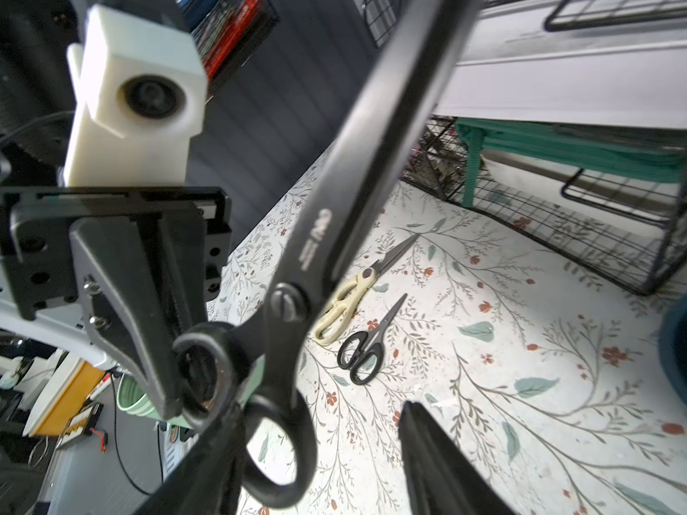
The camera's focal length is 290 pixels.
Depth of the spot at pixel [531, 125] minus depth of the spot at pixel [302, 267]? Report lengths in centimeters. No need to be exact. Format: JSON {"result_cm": 17}
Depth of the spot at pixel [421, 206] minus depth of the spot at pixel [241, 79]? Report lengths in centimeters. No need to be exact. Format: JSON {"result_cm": -18}
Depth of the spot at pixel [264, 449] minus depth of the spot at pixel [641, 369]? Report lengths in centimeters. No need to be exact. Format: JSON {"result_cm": 14}
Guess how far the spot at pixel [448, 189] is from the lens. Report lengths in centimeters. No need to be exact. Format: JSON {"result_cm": 41}
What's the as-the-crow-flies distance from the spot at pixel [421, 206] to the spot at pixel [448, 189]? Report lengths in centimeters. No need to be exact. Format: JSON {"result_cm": 4}
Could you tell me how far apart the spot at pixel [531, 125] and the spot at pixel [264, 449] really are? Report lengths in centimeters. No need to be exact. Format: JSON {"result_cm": 43}
